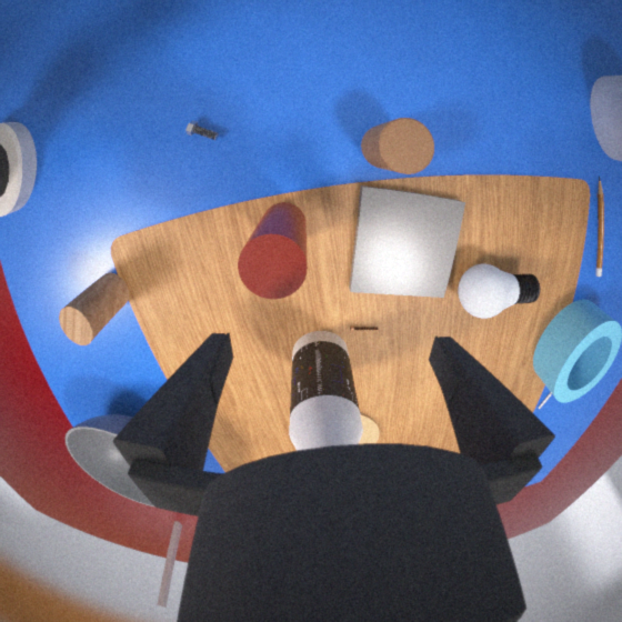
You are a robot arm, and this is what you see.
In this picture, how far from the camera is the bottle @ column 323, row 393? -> The bottle @ column 323, row 393 appears at a camera distance of 19.1 cm.
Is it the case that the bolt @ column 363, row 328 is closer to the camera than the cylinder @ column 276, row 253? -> Nope
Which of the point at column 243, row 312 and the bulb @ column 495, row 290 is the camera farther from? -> Of the point at column 243, row 312 and the bulb @ column 495, row 290, the more distant from the viewpoint is the point at column 243, row 312.
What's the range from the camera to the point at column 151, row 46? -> Looking through the camera, the point at column 151, row 46 is about 13.7 cm away.
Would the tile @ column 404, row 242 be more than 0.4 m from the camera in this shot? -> Nope
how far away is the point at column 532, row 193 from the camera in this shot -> The range from the camera to the point at column 532, row 193 is 19.6 cm.
